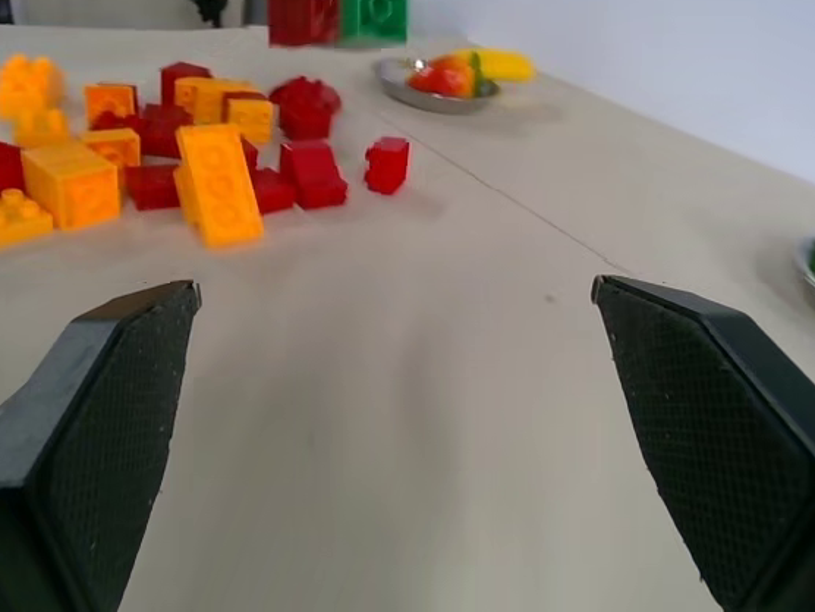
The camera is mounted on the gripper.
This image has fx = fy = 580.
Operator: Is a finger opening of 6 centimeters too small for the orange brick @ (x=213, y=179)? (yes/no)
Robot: no
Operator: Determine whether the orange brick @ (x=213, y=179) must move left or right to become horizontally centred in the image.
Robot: right
